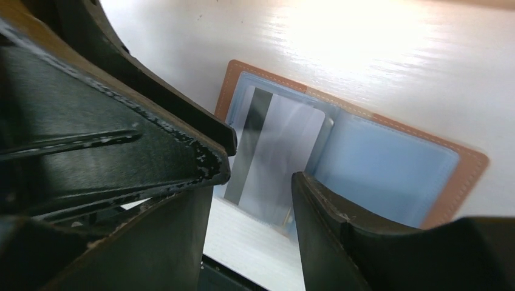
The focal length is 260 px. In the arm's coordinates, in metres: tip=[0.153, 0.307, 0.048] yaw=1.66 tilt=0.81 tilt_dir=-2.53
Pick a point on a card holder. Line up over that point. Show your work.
Card holder: pixel (399, 170)
Spot straight below the gripper: (277, 161)
Gap right in the picture: about 0.075 m
Gap up in the picture: about 0.005 m (measured in the arm's xy plane; from this camera angle, the point appears below the landing spot)
Picture right, in the arm's axes = (cos(yaw), sin(yaw)) = (cos(1.66), sin(1.66)) = (-0.089, 0.996)
Picture up, in the arm's axes = (-sin(yaw), cos(yaw)) = (-0.996, -0.089)
Move = gap right * picture right + gap up * picture up = 0.075 * (-0.089, 0.996) + 0.005 * (-0.996, -0.089) = (-0.012, 0.074) m
Goal = tip + move = (0.153, 0.307) + (-0.012, 0.074) = (0.141, 0.381) m
Distance to move = sqrt((-0.012)^2 + 0.074^2) = 0.075 m
Lined up to begin with (within 0.02 m)? 0.075 >= 0.02, so no
